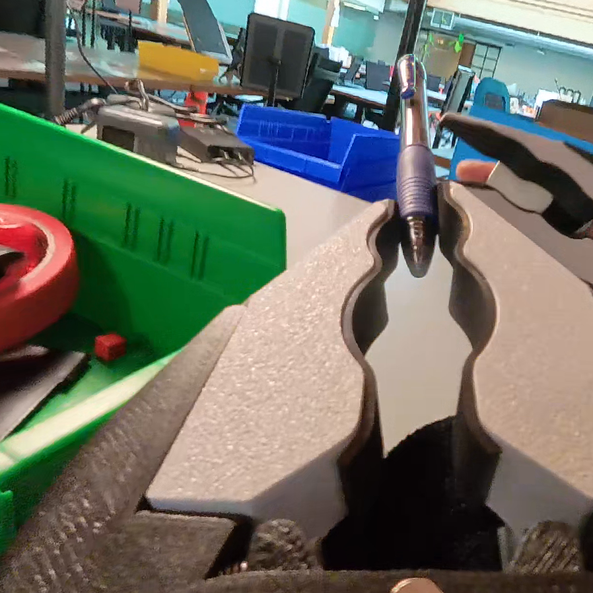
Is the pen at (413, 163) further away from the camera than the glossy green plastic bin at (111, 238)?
no
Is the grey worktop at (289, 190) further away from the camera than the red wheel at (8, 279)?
yes
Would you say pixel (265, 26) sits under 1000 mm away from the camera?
no
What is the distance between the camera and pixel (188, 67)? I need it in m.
Somewhere near 2.503 m.
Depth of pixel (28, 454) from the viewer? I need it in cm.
The camera is 18.3 cm from pixel (28, 454).
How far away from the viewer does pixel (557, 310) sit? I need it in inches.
About 3.3 in from the camera.
